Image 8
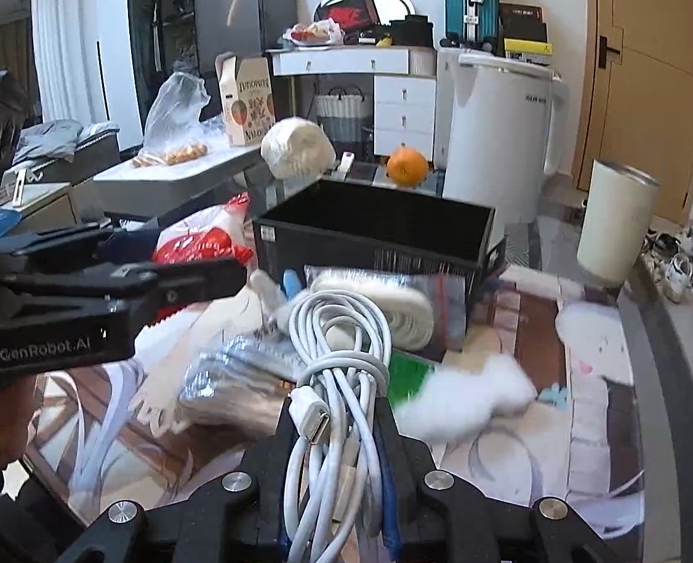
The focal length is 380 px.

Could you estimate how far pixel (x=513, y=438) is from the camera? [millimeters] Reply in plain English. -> In camera coordinates, pixel (x=513, y=438) has a depth of 202 mm.
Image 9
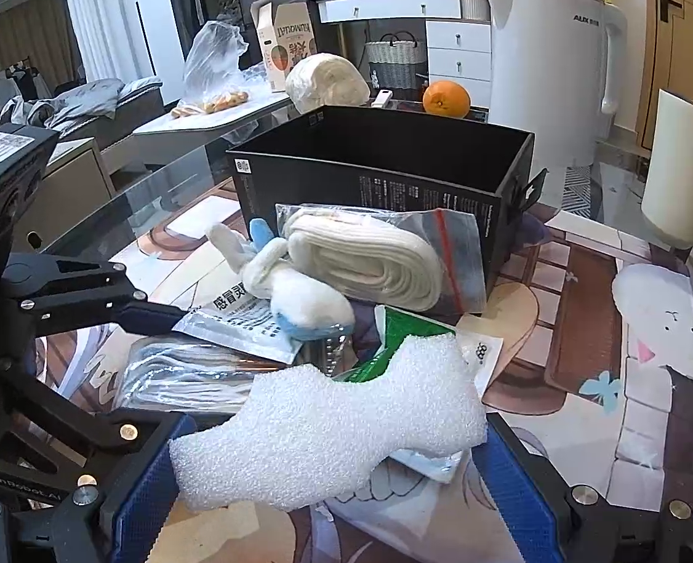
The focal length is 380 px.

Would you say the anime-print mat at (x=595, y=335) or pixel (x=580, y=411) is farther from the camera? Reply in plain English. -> Of the two, the anime-print mat at (x=595, y=335) and pixel (x=580, y=411), the farther is the anime-print mat at (x=595, y=335).
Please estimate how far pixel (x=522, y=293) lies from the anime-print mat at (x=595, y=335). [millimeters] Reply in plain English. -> From pixel (x=522, y=293) to the anime-print mat at (x=595, y=335) it is 52 mm.
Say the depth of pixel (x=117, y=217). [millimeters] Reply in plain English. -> From the lens, pixel (x=117, y=217) is about 367 mm away.
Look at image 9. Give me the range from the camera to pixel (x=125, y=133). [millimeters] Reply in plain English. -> The distance between the lens and pixel (x=125, y=133) is 1572 mm.
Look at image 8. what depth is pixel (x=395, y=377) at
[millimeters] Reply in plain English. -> The picture puts pixel (x=395, y=377) at a depth of 231 mm.
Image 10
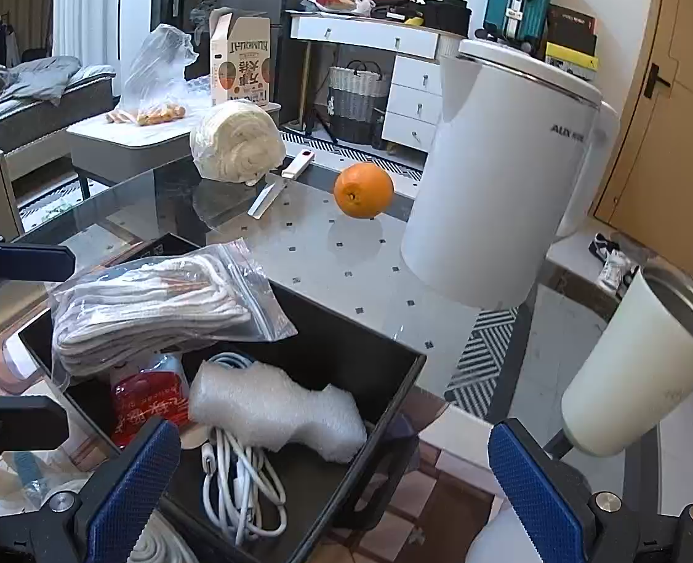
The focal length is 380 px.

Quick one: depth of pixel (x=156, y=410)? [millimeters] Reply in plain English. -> From where the picture was taken, pixel (x=156, y=410) is about 178 mm away.
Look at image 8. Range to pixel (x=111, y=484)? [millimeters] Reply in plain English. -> The depth at pixel (x=111, y=484) is 166 mm.
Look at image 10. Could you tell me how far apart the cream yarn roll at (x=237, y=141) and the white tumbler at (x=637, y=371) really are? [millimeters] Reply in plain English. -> A straight line from the cream yarn roll at (x=237, y=141) to the white tumbler at (x=637, y=371) would be 470 mm long.
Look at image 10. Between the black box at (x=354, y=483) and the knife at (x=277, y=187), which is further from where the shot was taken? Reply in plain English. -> Of the knife at (x=277, y=187) and the black box at (x=354, y=483), the camera is farther from the knife.
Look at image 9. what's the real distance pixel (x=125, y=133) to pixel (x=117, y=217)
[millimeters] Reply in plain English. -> The distance from pixel (x=125, y=133) to pixel (x=117, y=217) is 1631 mm.
